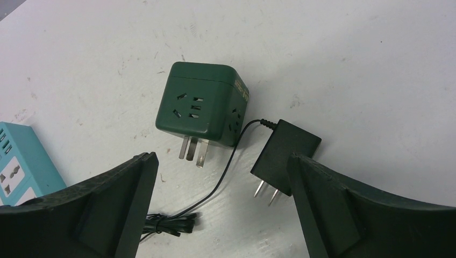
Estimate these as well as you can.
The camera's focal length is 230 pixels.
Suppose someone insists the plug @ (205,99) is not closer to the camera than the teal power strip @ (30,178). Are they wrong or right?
Wrong.
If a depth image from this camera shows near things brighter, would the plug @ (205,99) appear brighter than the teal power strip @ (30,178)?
Yes.
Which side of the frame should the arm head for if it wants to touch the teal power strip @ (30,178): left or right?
Left.
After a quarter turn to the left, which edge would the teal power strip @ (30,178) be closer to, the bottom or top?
Bottom.
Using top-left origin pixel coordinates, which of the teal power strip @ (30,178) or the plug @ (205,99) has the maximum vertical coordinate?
The teal power strip.
